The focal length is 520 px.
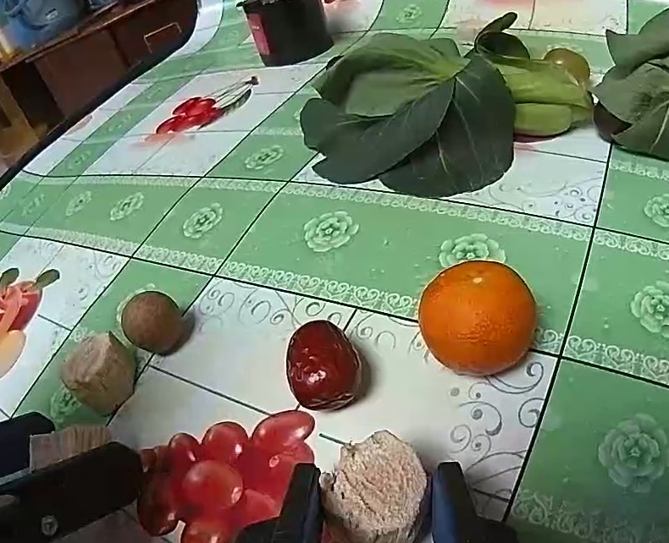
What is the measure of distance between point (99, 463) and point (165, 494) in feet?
0.081

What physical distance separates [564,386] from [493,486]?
0.120 ft

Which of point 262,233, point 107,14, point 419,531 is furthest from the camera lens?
point 107,14

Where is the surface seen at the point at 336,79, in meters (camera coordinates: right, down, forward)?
(0.000, -0.093, 0.242)

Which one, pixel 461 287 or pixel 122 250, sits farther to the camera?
pixel 122 250

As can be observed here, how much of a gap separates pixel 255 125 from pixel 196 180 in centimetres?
5.7

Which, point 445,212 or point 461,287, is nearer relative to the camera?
point 461,287

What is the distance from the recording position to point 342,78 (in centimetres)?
24.1

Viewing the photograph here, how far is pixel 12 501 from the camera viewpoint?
0.100m

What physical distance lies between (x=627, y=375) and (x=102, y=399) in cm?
17.4

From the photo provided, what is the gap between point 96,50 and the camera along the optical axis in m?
1.289

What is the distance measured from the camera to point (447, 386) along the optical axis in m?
0.145

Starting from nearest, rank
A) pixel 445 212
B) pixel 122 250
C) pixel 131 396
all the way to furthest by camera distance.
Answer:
1. pixel 131 396
2. pixel 445 212
3. pixel 122 250

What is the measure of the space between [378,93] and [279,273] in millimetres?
99

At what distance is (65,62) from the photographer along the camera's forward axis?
1362mm

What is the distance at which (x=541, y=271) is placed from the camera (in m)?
0.167

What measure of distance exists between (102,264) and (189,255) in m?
0.056

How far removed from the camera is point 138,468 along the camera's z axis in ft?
0.472

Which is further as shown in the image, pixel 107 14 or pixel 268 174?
pixel 107 14

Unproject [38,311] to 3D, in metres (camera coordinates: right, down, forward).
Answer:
(-0.153, 0.016, 0.239)

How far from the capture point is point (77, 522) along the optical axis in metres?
0.119

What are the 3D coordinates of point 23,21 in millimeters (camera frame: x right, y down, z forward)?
(-954, -806, 1272)

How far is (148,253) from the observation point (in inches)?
9.47
